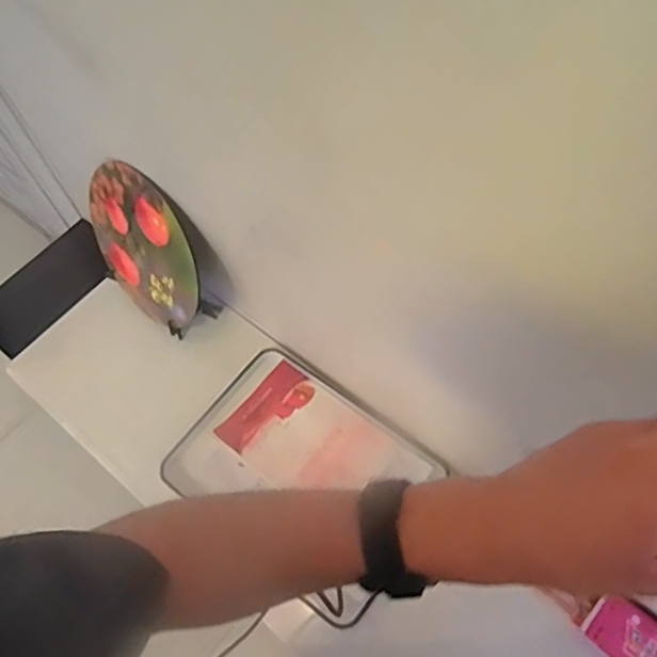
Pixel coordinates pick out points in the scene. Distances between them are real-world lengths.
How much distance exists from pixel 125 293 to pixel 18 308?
443mm

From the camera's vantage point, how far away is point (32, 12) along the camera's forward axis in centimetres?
140.1

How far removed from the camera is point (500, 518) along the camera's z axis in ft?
0.946

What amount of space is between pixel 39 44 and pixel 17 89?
154mm

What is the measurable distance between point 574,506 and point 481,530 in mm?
44

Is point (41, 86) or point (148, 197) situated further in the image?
point (41, 86)

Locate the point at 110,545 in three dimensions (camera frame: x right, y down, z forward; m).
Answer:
(-0.126, 0.126, 0.352)

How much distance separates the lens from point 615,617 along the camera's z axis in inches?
32.41

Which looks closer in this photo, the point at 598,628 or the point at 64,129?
the point at 598,628

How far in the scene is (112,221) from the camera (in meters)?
1.022

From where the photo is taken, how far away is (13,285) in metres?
1.405

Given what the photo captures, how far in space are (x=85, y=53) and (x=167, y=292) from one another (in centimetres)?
81.2

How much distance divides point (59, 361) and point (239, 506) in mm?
894

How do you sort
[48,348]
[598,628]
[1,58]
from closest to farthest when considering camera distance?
1. [598,628]
2. [48,348]
3. [1,58]

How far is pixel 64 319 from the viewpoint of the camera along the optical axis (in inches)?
45.41

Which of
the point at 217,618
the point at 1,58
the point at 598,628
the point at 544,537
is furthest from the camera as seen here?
the point at 1,58

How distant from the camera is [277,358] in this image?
3.459 ft

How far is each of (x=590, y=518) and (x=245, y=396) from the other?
0.805 meters

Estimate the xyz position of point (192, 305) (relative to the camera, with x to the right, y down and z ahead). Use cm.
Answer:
(-22.5, -3.8, 100.5)

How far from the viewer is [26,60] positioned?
59.51 inches

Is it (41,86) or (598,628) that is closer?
(598,628)

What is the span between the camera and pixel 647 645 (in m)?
0.812

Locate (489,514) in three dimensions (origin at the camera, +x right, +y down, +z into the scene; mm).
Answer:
(77, 89, 292)
